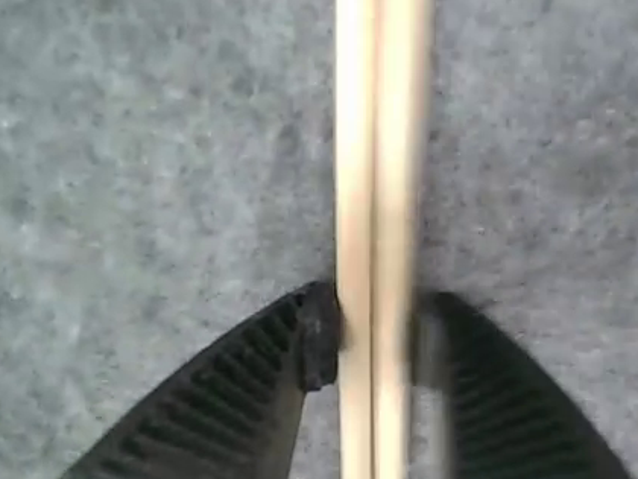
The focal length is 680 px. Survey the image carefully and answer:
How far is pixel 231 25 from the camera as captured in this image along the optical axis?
0.332 ft

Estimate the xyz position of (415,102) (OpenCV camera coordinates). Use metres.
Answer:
(0.015, -0.021, 0.103)

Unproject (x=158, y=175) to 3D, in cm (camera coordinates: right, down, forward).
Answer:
(-2.5, -1.0, 11.3)

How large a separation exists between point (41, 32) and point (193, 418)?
60 millimetres

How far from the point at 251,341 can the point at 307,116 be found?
3.6cm

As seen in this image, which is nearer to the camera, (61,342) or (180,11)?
(180,11)

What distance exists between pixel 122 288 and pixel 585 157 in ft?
0.263

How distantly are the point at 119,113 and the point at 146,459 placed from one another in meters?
0.051

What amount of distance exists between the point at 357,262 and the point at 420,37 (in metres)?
0.037

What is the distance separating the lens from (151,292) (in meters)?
0.122

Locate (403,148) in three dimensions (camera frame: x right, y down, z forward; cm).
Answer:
(1.3, -1.4, 10.6)

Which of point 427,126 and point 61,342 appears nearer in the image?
point 427,126

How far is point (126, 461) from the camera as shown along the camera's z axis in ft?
0.297

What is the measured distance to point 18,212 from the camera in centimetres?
11.8

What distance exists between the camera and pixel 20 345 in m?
0.130

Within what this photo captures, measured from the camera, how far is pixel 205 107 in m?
0.107

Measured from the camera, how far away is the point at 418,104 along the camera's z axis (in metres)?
0.103

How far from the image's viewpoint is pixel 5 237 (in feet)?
0.395

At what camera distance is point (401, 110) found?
10.3cm

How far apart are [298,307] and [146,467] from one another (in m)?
0.035

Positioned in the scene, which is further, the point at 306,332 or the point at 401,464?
the point at 401,464
